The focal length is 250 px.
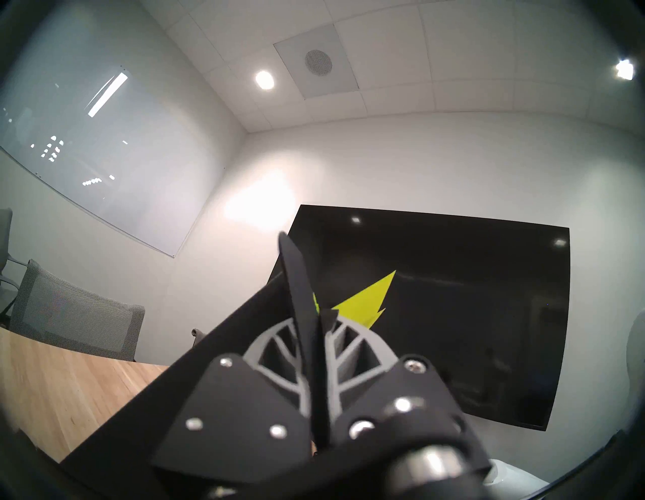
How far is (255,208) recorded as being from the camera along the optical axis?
7.544ft

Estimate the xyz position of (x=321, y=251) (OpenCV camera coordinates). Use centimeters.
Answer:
(0.7, 2.6, 159.1)

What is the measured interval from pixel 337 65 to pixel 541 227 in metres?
1.869

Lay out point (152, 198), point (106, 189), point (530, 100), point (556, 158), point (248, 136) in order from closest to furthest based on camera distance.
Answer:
1. point (556, 158)
2. point (530, 100)
3. point (106, 189)
4. point (152, 198)
5. point (248, 136)

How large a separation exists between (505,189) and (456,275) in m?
0.684

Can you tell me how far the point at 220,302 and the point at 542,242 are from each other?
2.186 meters

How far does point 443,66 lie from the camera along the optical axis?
155.2 cm

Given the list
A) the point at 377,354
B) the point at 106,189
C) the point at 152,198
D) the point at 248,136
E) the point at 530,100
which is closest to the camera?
the point at 377,354

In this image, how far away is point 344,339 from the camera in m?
0.102

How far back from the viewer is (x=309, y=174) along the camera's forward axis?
2.180 m

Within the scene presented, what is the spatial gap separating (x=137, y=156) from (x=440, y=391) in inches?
108.50

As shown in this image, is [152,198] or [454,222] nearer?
[454,222]

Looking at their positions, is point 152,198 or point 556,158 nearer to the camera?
point 556,158

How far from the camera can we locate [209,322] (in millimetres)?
1943

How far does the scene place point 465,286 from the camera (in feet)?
3.750

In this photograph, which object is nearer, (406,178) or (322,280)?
(322,280)

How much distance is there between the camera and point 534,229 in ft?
3.612

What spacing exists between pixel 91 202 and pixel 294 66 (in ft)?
6.909

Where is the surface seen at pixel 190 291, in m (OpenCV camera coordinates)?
(-1.225, 0.409, 2.211)

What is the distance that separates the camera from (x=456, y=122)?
1.757m

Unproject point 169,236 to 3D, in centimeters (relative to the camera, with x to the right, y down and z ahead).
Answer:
(-156.4, -11.9, 241.2)

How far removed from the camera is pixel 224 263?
85.18 inches

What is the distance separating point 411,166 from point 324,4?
1313 mm
